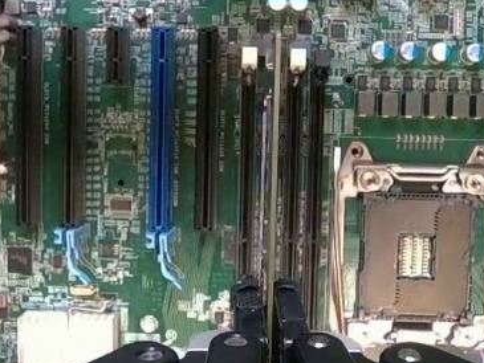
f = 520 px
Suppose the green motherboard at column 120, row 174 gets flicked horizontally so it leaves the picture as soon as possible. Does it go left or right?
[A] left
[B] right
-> [A]
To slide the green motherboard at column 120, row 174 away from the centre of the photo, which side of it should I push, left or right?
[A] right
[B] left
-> [A]
